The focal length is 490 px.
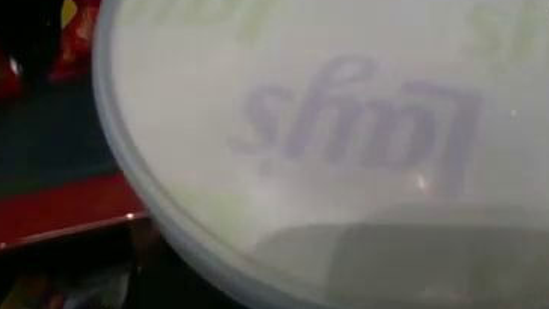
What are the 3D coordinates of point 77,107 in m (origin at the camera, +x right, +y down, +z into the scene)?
(-0.190, -0.045, 0.485)

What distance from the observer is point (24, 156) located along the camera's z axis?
43.9 centimetres

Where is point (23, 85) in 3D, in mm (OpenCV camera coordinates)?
(-271, -75, 543)

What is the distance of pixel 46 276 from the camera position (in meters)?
0.858

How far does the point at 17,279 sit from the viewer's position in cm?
86.0

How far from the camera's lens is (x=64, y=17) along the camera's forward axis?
519mm

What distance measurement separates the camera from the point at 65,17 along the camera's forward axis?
0.518 meters

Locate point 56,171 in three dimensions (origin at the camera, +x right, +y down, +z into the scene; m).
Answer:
(-0.176, 0.013, 0.410)

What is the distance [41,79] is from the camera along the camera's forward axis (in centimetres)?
54.6

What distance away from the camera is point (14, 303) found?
823 millimetres

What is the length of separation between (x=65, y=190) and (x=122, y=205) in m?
0.047

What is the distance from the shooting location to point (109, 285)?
818 mm

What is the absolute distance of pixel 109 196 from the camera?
399 mm
